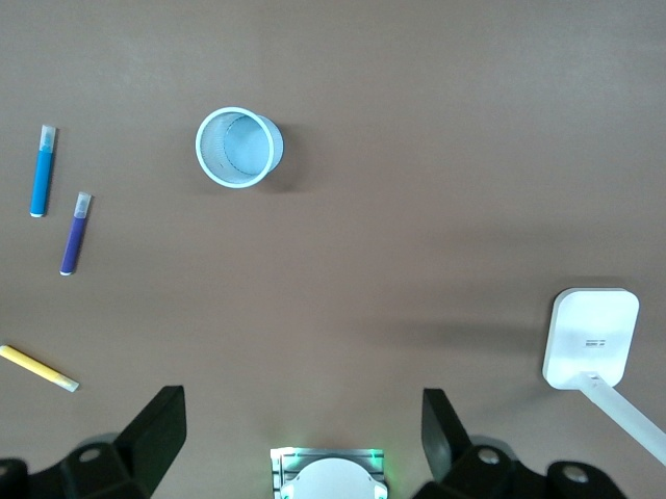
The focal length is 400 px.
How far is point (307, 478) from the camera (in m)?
0.67
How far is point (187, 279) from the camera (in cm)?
61.4
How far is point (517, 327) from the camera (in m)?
0.63
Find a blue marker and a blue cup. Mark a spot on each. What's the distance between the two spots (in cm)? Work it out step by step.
Blue marker: pixel (45, 156), depth ~ 55.3 cm
Blue cup: pixel (239, 142), depth ~ 55.0 cm
Difference across the image ~ 27.2 cm
Depth difference = 55.3 - 55.0 = 0.3 cm
Straight-line distance = sqrt(difference across the image**2 + depth difference**2) = sqrt(27.2**2 + 0.3**2) = 27.2 cm
